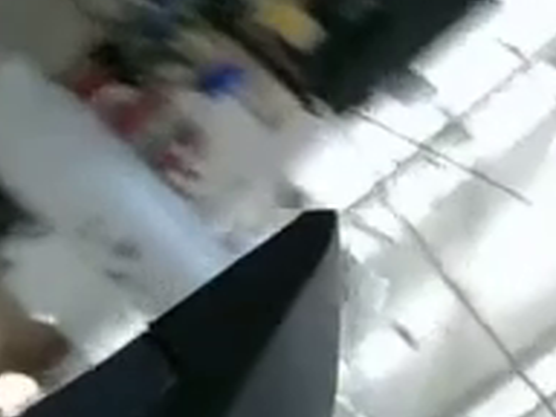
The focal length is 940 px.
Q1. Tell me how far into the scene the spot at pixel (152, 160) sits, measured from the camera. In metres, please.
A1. The distance from the camera to the spot at pixel (152, 160) is 4.42 meters.

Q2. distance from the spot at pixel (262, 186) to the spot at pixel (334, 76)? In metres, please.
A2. From the spot at pixel (262, 186) to the spot at pixel (334, 76) it is 1.30 meters.

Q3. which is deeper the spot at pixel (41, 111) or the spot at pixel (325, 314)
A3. Between the spot at pixel (41, 111) and the spot at pixel (325, 314), the more distant from the lens is the spot at pixel (41, 111).

